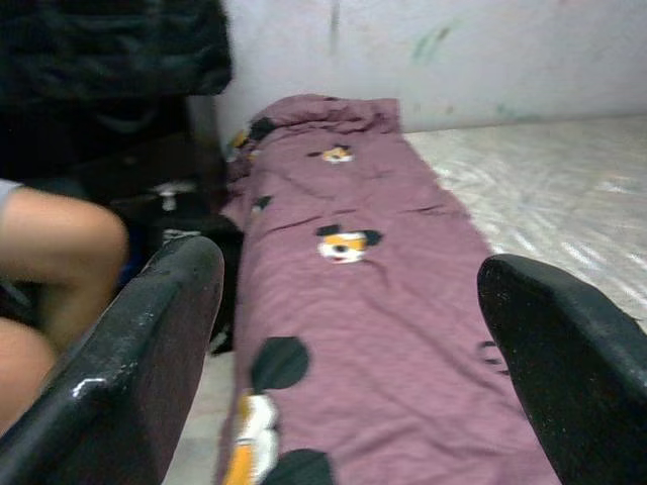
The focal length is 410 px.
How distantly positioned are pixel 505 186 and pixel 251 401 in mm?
831

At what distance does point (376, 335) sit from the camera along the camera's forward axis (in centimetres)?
58.8

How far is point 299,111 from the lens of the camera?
4.328ft

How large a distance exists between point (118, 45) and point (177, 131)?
21.4cm

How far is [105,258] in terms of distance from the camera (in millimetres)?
695

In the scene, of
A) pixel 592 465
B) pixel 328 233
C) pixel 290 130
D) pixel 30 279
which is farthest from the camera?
pixel 290 130

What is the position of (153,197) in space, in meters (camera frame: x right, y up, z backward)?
(-0.450, 0.117, -1.093)

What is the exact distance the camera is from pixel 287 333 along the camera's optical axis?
23.92 inches

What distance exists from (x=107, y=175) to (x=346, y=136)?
0.692 m

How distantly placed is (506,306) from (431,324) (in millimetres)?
531

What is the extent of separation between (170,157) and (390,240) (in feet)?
1.994

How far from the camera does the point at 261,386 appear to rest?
1.762 ft

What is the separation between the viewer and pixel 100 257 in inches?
26.97

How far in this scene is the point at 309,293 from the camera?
26.83 inches

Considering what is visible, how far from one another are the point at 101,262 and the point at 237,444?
0.389 m

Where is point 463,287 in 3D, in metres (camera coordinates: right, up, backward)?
(0.225, -0.074, -0.661)

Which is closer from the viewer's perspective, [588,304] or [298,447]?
[588,304]

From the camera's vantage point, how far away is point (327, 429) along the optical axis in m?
0.464

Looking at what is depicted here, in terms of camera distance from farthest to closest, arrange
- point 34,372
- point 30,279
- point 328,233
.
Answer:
point 328,233 > point 30,279 > point 34,372

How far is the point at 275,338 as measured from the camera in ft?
1.986

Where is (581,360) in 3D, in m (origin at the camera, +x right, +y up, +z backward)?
(0.041, -0.019, -0.065)

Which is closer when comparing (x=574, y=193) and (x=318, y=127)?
(x=574, y=193)
